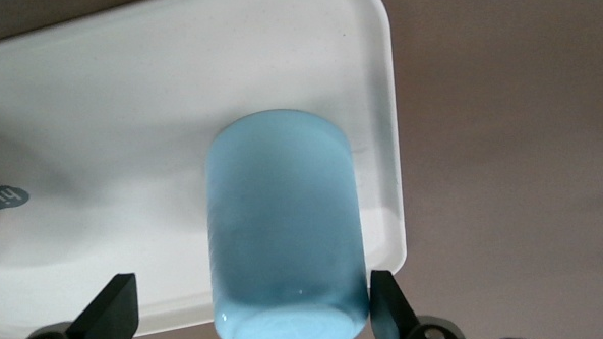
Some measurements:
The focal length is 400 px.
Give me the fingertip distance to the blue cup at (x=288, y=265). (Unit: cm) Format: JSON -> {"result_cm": 4.0}
